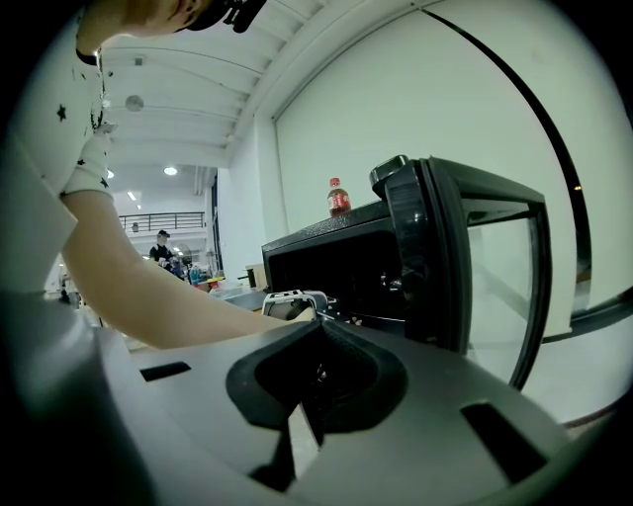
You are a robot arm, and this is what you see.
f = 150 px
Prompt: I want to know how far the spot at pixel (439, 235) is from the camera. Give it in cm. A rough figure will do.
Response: Approx. 7 cm

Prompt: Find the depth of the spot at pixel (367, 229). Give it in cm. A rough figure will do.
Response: Approx. 16 cm

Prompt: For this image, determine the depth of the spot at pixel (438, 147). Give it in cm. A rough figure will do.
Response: Approx. 45 cm

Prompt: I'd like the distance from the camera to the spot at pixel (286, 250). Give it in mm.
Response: Approx. 297 mm

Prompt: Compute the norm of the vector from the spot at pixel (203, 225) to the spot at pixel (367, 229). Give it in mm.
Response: Approx. 6903 mm

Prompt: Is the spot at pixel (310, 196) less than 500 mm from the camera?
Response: No

